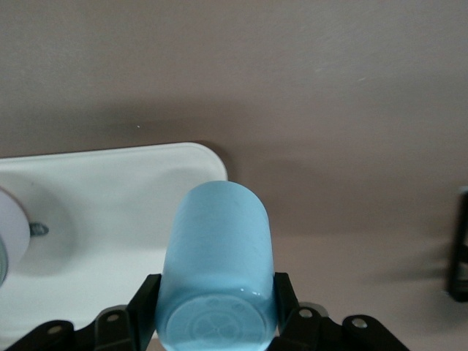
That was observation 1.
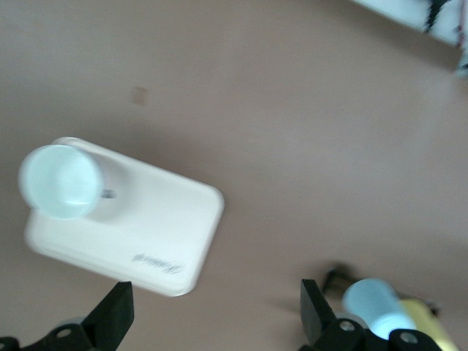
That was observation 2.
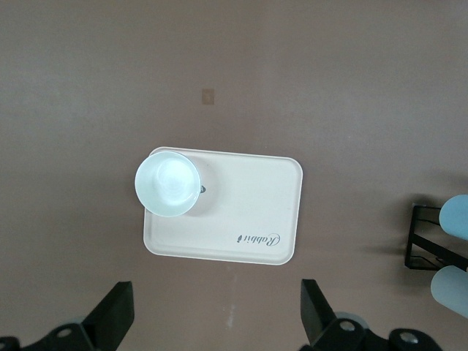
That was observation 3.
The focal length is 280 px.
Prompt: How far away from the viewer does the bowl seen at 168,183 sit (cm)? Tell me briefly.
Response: I'd say 54.9 centimeters.

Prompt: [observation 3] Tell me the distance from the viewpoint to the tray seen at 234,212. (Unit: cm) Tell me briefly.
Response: Maybe 57.1 centimeters.

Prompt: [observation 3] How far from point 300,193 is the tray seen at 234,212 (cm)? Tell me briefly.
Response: Roughly 13.8 centimeters in a straight line.

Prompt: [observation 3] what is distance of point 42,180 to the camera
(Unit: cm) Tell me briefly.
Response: I'd say 57.0 centimeters.

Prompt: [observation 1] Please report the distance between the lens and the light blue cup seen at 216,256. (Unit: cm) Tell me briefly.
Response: 13.3 centimeters, roughly.

